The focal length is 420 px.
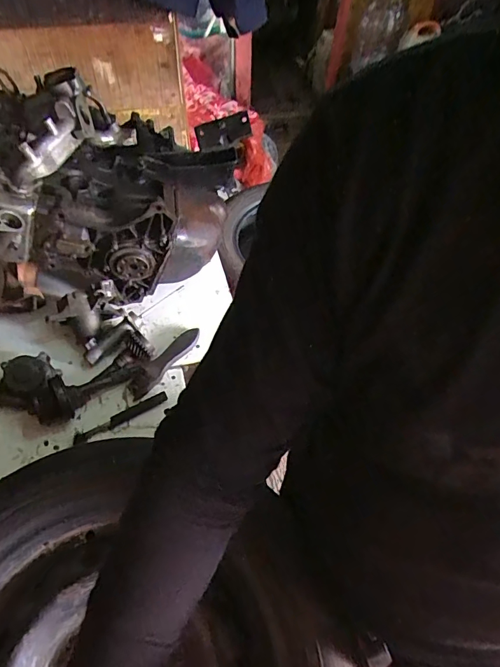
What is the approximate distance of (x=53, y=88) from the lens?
0.694 m

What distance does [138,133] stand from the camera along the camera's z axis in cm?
84.1

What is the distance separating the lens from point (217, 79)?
212.9cm

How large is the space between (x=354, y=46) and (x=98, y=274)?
189.9 cm

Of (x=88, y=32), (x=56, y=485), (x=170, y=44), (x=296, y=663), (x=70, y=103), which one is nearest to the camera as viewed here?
(x=296, y=663)

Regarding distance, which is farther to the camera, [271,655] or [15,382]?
[15,382]

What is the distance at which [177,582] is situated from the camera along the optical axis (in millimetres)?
334

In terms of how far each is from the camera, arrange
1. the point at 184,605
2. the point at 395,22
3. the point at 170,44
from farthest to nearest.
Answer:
1. the point at 395,22
2. the point at 170,44
3. the point at 184,605

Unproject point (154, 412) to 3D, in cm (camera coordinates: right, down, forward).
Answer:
(-17.2, 14.1, 76.1)

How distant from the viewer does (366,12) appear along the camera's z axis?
6.431 ft

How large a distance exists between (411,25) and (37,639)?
2476 mm

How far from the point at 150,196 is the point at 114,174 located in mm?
75

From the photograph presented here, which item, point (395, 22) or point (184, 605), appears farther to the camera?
point (395, 22)

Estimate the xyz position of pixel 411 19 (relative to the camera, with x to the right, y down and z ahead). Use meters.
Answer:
(0.757, -1.468, 1.984)

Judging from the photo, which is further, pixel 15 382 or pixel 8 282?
pixel 8 282

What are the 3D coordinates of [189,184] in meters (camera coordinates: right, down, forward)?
(-0.116, -0.285, 0.810)

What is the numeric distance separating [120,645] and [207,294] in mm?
697

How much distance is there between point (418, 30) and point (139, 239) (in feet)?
6.279

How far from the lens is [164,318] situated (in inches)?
34.87

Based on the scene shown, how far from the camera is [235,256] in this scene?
1.160m

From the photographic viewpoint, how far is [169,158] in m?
0.804

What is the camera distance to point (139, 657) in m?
0.313

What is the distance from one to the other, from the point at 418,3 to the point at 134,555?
2.532m
